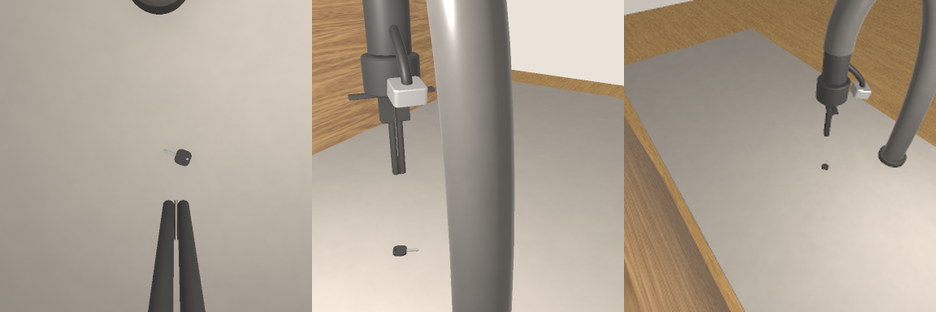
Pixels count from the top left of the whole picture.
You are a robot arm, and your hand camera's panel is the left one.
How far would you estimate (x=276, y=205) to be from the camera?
0.910ft

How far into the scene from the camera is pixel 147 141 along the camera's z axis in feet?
0.914

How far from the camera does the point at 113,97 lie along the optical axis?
27.2cm

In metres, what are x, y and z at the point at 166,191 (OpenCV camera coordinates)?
(0.017, 0.054, 0.289)

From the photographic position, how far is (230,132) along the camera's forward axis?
26.5cm

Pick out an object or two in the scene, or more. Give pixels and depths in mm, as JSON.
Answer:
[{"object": "key", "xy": [180, 156], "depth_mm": 274}]

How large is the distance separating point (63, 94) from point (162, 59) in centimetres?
14.8

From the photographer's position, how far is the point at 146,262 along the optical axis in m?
0.313

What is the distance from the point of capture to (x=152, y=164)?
28.4 centimetres

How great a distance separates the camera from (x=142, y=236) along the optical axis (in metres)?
0.305

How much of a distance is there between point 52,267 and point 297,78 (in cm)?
47.7

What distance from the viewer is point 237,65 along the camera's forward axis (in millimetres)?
249

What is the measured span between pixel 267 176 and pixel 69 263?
347mm

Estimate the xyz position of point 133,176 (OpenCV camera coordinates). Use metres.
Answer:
(-0.032, 0.030, 0.289)

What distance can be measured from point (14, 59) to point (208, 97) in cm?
26.8
